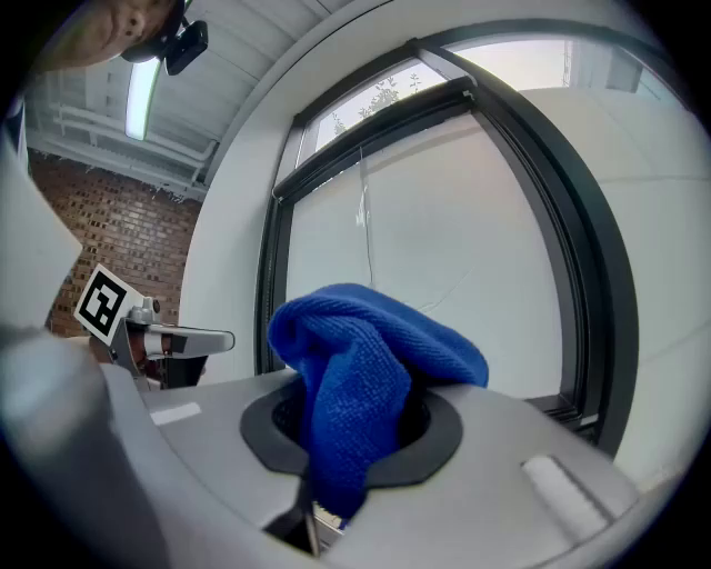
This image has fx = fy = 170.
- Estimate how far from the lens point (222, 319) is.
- approximately 50.5 centimeters
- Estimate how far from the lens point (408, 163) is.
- approximately 42.0 centimeters
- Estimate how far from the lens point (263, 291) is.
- approximately 60.1 centimeters
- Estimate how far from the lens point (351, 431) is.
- approximately 5.4 centimeters
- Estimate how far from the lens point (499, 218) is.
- approximately 27.4 centimeters
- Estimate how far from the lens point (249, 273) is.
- approximately 61.6 centimeters
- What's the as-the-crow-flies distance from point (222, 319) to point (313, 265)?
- approximately 39.3 centimeters
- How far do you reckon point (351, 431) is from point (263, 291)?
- approximately 65.3 centimeters
